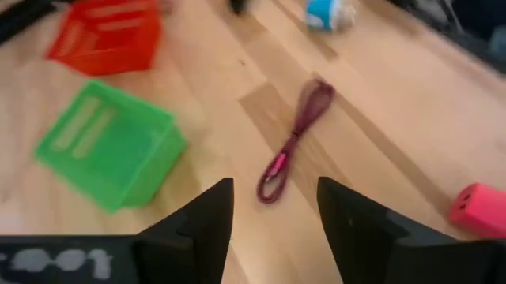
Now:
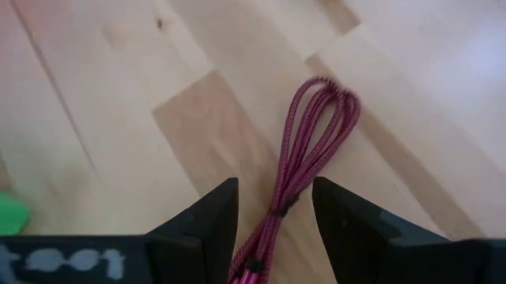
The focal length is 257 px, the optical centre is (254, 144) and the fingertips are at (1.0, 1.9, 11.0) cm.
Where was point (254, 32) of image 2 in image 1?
[287, 63]
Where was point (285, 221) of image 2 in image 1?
[300, 142]
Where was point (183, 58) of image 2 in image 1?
[253, 77]
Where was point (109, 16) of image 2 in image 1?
[218, 61]
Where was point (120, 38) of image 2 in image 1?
[224, 70]
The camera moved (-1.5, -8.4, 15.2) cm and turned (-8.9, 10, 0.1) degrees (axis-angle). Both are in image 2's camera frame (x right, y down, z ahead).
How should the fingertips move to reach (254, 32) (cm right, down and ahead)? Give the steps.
Same point in image 1: (287, 63)
Lens distortion: small
With the camera's turn undone = (287, 63) rotated by (8.9, -10, -0.1) degrees = (242, 17)
Disparity in y = 17 - 32 = -15 px
Pixels from centre = 17 - 144 = -127 px
Depth = (focal length · move down - pixels from centre · move ahead) / disparity = (257 · (-8.4) - (-127) · 15.2) / (-15) = (-2158.8 - (-1930.4)) / (-15) = -228.4 / (-15) = 15.2 cm
Right of the camera = (x - centre x) · depth / focal length = (254 - 254) · 15.2 / 257 = 0.0 cm
Down from the camera = (y - centre y) · depth / focal length = (32 - 144) · 15.2 / 257 = -6.6 cm
Offset = (right, down, depth) - fingertips = (0.0, -6.6, 15.2) - (1.0, 1.9, 11.0) = (-1.0, -8.5, 4.2) cm
Would the fingertips close on that exact spot? no
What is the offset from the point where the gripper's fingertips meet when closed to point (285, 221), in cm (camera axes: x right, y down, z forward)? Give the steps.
Same point in image 1: (300, 142)
Lens distortion: small
With the camera's turn undone = (300, 142) rotated by (8.9, -10, -0.1) degrees = (255, 102)
Disparity in y = 102 - 221 = -119 px
Pixels from centre = 102 - 144 = -42 px
Depth = (focal length · move down - pixels from centre · move ahead) / disparity = (257 · (-8.4) - (-42) · 15.2) / (-119) = (-2158.8 - (-638.4)) / (-119) = -1520.4 / (-119) = 12.8 cm
Right of the camera = (x - centre x) · depth / focal length = (285 - 254) · 12.8 / 257 = 1.5 cm
Down from the camera = (y - centre y) · depth / focal length = (221 - 144) · 12.8 / 257 = 3.8 cm
Offset = (right, down, depth) - fingertips = (1.5, 3.8, 12.8) - (1.0, 1.9, 11.0) = (0.5, 1.9, 1.8) cm
Would the fingertips close on that exact spot? no
